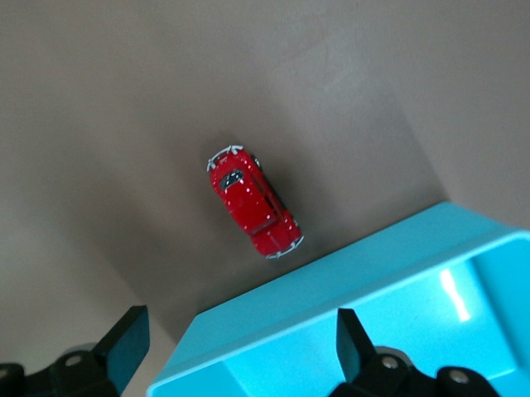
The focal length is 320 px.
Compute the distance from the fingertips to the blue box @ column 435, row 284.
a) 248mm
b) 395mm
a)

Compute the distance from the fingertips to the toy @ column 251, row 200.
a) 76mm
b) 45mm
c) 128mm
c)

